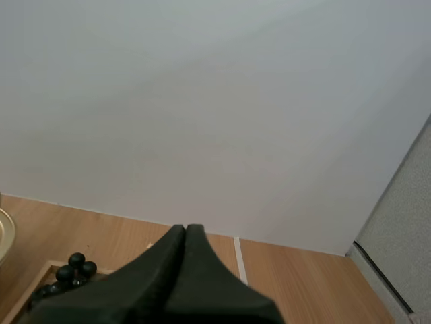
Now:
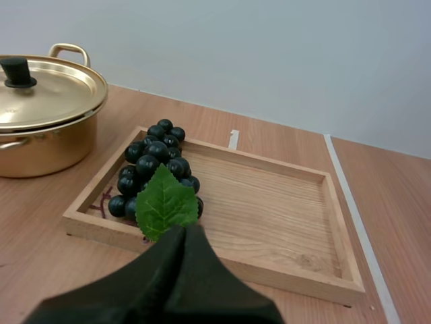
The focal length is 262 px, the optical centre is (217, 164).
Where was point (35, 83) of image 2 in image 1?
out of view
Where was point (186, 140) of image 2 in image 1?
[98, 271]
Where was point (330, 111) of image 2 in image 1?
[237, 218]
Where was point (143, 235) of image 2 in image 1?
out of view
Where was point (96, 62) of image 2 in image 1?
[11, 180]
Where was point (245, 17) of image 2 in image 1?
[157, 148]
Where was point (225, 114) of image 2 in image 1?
[144, 224]
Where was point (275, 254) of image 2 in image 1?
out of view
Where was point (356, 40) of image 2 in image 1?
[248, 166]
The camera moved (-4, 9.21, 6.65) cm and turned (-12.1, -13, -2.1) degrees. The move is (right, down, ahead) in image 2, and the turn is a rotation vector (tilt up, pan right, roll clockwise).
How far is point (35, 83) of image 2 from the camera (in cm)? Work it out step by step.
In image 1: out of view, so can't triangulate
Depth by eye ≈ 27.4 cm
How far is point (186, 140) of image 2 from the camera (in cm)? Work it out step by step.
In image 1: (98, 271)
Lens distortion: small
Without the rotation = (98, 271) rotated by (12.1, 13, 2.1) degrees = (166, 203)
Disparity in y = 203 − 140 = 63 px
Pixels from centre = 203 − 164 = 39 px
Depth = (focal length × move down − pixels from centre × move ahead) / disparity = (262 × 9.21 − 39 × 6.65) / 63 = (2413.02 − 259.35) / 63 = 2153.67 / 63 = 34.2 cm
